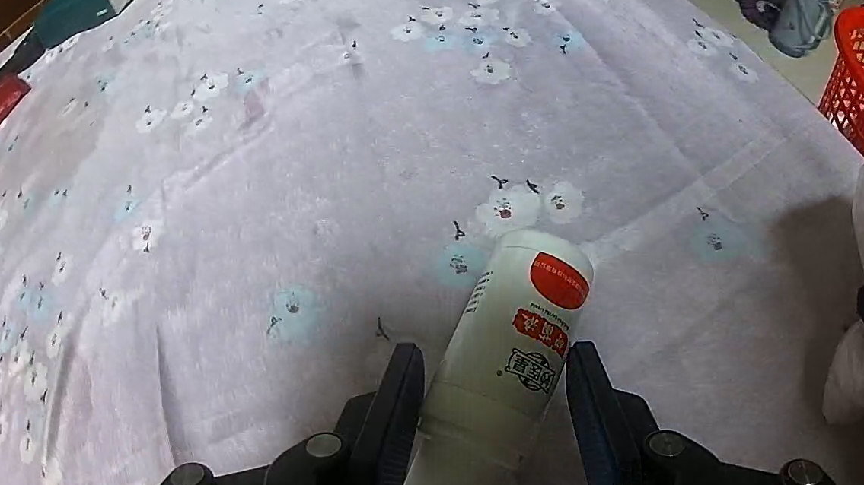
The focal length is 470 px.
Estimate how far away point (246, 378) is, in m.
0.157
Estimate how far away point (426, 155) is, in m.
0.211
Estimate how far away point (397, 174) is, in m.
0.205
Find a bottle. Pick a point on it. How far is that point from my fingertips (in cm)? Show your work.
Where the fingertips would meet: at (495, 355), depth ≈ 13.1 cm
Bottle: at (498, 398), depth ≈ 9.9 cm
Forward = object depth − fingertip depth = 9.9 − 13.1 = -3.2 cm
Right of the fingertips ≈ 0.1 cm
Down from the fingertips ≈ 0.2 cm
Total distance = √(forward² + right² + down²) = √((-3.2)² + 0.1² + 0.2²) = 3.2 cm
